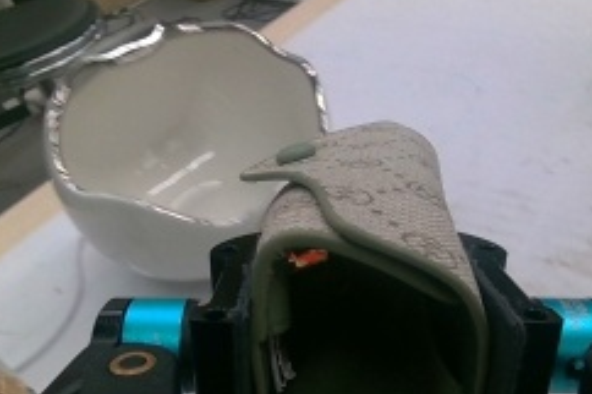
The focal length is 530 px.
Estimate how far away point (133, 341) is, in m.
0.085
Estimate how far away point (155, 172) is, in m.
0.296
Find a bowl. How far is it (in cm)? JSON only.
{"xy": [174, 108], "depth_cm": 29.3}
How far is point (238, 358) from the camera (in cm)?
8.2
